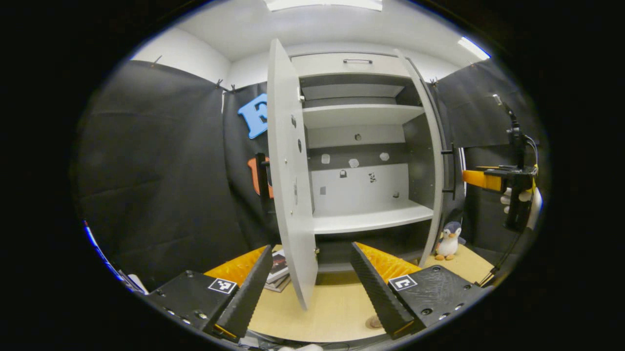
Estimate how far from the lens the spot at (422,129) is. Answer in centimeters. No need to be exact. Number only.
48

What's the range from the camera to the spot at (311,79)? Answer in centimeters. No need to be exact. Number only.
45

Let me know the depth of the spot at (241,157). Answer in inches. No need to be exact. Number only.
38

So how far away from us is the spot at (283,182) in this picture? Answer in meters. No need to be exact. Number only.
0.23

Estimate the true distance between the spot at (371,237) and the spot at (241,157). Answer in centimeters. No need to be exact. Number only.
97

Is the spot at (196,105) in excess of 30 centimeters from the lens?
yes

